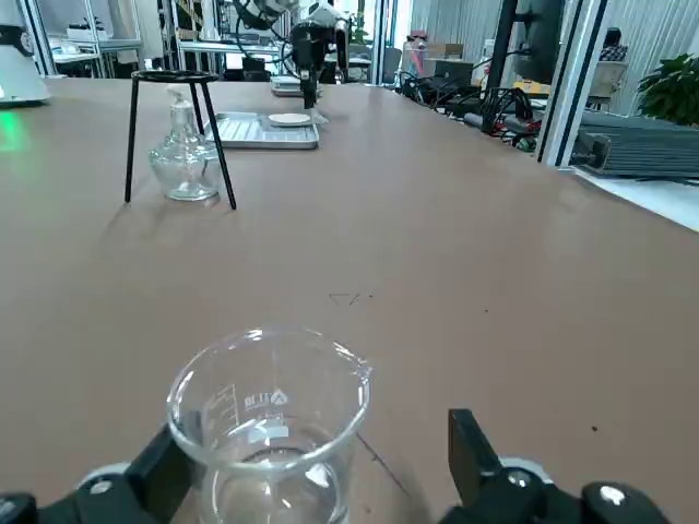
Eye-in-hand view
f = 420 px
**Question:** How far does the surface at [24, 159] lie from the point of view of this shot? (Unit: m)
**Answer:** 0.563

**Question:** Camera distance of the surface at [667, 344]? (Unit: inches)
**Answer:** 10.9

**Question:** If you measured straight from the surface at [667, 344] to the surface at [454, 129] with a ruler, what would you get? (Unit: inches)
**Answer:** 29.2

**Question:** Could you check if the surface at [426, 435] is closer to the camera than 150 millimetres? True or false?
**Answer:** false

